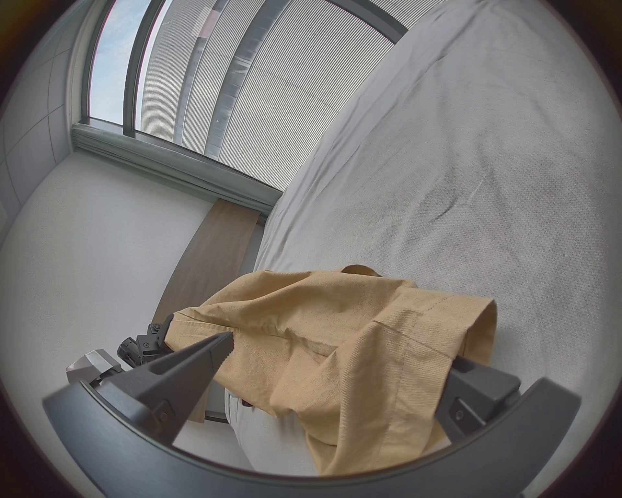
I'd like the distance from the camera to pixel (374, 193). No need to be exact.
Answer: 26 cm
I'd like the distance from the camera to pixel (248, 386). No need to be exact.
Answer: 14 cm
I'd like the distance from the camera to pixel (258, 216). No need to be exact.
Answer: 140 cm
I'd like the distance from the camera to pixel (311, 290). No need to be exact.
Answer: 15 cm
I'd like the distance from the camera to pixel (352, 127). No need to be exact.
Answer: 47 cm
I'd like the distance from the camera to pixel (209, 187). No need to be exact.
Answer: 119 cm
